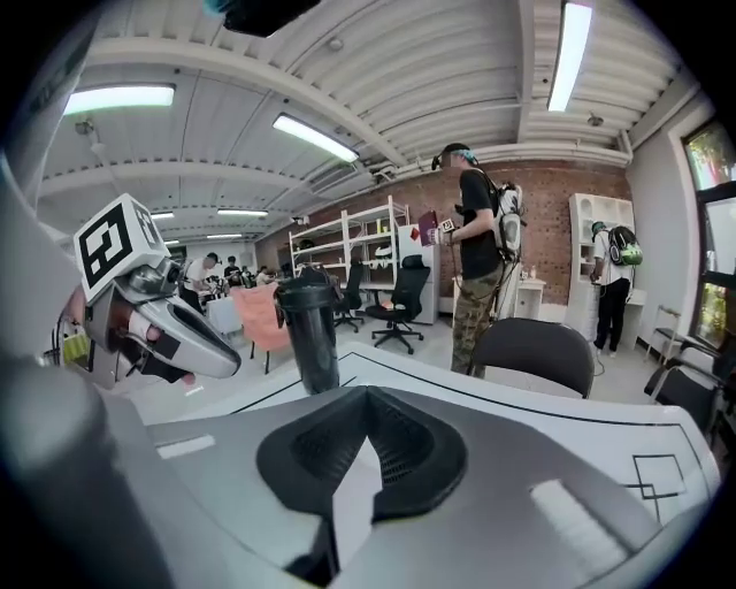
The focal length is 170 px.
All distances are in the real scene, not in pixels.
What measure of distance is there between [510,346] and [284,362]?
2.058 m

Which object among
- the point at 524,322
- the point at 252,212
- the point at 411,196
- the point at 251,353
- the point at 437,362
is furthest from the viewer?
the point at 252,212

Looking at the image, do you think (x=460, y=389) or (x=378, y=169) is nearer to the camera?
(x=460, y=389)

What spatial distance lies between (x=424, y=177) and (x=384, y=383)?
3.312 m

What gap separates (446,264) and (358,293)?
60.47 inches

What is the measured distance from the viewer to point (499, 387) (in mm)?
237

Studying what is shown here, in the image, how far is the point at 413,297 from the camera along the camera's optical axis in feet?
5.881

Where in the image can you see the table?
(604, 436)

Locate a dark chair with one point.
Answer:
[534, 352]

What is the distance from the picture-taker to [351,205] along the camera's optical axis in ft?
11.554

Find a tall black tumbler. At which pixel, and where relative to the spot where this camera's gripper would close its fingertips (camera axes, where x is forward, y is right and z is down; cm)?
(308, 333), offset (13.5, -7.9, -0.4)

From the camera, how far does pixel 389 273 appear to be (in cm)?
321.7

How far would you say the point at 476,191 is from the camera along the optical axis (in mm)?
742

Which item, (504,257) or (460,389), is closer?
(460,389)

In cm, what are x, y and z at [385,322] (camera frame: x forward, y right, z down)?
(281.7, 28.9, 38.3)

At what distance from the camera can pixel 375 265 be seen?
2730mm

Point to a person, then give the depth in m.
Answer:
(477, 254), 0.837 m

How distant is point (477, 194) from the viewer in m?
0.742

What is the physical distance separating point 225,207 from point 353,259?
377.0 cm

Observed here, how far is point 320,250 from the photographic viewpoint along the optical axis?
369.4 centimetres

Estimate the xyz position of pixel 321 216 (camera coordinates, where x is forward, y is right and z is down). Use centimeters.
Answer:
(411.7, -119.4, -211.1)
